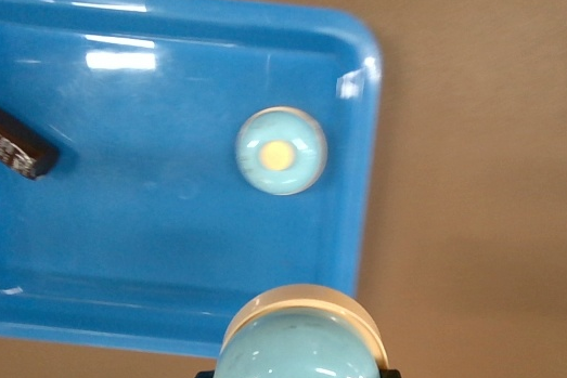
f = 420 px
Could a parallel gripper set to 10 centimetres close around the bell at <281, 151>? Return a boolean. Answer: True
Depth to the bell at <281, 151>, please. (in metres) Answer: Approximately 0.274 metres.
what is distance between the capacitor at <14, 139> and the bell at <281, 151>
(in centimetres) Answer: About 19.2 centimetres.
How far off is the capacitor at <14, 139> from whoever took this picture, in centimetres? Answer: 29.3 centimetres from the camera.
